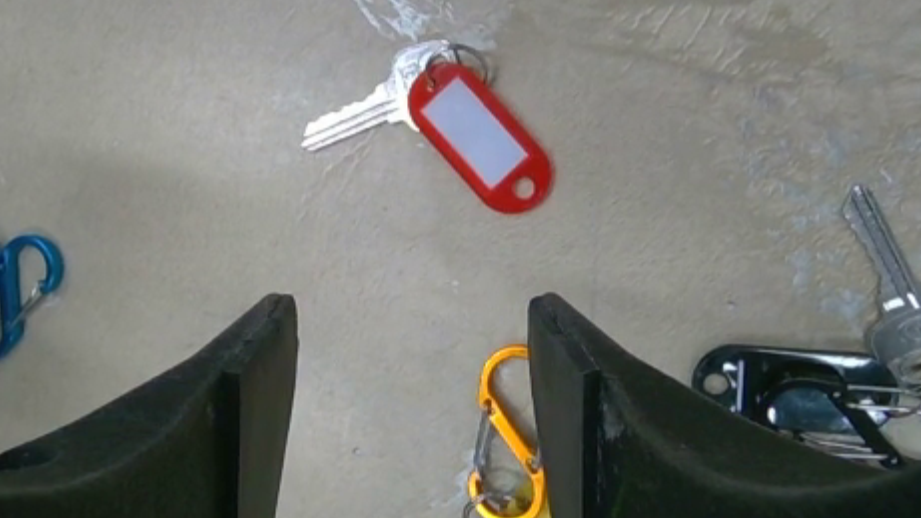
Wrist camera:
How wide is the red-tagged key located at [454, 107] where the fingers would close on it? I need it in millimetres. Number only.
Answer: 21
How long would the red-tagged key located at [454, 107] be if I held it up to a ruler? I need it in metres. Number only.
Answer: 0.048
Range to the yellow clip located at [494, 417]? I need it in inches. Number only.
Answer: 8.7
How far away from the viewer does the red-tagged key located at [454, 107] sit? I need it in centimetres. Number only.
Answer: 22.0
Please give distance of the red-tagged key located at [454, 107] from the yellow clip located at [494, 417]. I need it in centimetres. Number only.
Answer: 8.8
